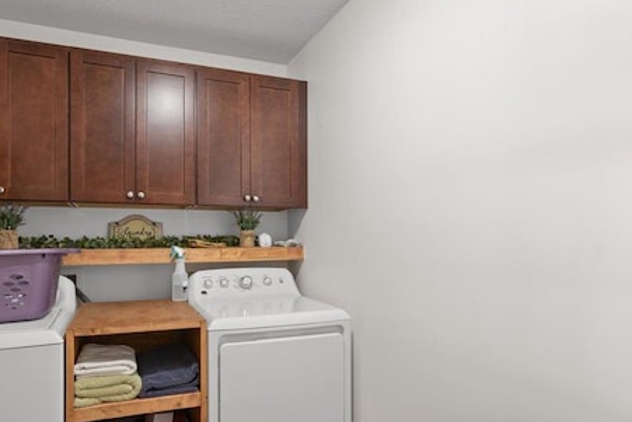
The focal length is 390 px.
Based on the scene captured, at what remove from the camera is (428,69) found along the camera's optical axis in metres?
1.61

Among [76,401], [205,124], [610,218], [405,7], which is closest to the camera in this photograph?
[610,218]

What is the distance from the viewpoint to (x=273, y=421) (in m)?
1.66

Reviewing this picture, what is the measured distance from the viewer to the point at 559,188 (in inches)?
45.3

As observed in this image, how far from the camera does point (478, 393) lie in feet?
4.40

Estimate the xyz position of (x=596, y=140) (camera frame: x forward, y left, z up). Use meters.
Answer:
(1.08, -0.68, 0.17)

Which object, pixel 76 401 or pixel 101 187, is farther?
pixel 101 187

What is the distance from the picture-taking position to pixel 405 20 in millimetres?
1728

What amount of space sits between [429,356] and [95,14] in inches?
91.1

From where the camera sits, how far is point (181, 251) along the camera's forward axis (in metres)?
2.12

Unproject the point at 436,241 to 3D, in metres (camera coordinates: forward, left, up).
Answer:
(1.53, -0.44, -0.12)

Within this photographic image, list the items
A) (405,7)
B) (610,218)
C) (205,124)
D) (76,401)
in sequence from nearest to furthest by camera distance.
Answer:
(610,218), (76,401), (405,7), (205,124)

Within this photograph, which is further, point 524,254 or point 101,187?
point 101,187

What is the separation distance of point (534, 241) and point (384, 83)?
38.0 inches

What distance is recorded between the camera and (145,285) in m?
2.24

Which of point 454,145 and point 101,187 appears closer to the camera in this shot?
point 454,145

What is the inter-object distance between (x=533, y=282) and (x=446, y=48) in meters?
0.87

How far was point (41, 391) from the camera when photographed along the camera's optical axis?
1209 mm

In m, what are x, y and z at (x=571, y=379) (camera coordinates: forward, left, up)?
(1.10, -0.66, -0.45)

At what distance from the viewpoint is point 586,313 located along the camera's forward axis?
1.08m

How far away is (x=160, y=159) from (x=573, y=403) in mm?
1964

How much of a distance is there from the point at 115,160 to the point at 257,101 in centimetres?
89

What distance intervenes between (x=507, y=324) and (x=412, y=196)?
1.96 ft
